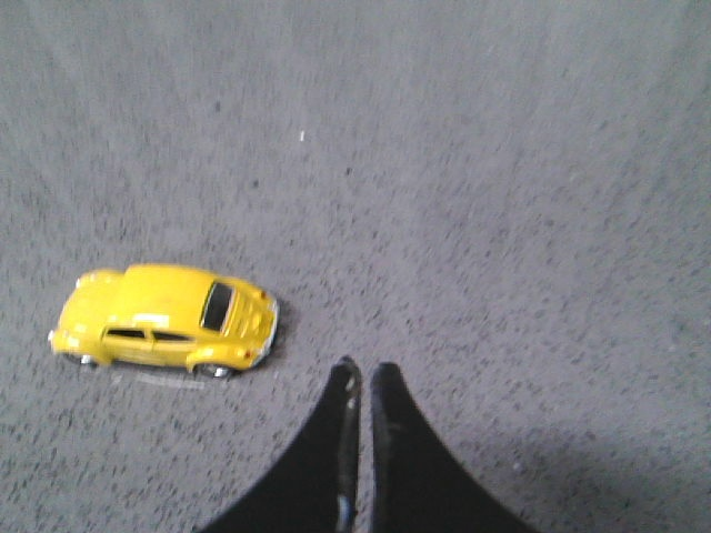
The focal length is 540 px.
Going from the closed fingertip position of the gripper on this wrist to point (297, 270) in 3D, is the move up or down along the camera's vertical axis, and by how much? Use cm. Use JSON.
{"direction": "up", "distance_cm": 2.3}

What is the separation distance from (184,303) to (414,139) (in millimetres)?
191

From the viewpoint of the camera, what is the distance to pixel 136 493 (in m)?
0.24

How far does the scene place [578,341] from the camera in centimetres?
26.4

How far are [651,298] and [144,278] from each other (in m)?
0.25

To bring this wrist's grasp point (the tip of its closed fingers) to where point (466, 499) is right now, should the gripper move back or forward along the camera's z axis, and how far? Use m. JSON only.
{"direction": "back", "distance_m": 0.049}

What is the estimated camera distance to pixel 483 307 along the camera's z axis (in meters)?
0.28

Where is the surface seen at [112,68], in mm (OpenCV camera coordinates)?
(-199, -150, 441)

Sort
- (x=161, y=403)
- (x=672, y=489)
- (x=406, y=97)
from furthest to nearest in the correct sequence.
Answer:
(x=406, y=97)
(x=161, y=403)
(x=672, y=489)

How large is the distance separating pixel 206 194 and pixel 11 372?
0.14 metres

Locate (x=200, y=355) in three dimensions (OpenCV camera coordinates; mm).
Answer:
(-73, 46, 251)

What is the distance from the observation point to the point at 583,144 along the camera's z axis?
1.141 feet

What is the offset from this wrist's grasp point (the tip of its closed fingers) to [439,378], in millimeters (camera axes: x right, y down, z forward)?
(37, 27, 140)

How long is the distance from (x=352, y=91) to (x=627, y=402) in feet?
0.90

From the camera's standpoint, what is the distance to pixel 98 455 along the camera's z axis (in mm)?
247

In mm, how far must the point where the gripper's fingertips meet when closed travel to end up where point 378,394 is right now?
20

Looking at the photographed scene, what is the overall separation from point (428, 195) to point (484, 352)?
0.11 m

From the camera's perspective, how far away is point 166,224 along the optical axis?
331 mm

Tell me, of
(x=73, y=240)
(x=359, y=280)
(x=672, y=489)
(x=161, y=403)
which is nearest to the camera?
(x=672, y=489)

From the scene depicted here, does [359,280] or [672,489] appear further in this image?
[359,280]

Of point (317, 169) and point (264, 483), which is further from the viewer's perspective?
point (317, 169)

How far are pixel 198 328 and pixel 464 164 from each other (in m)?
0.19

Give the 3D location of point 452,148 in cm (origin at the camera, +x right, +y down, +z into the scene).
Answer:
(6.0, -7.0, 35.5)

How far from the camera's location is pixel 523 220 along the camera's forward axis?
0.31m

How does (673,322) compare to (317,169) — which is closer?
(673,322)

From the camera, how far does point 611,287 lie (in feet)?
0.92

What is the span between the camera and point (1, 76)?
1.462ft
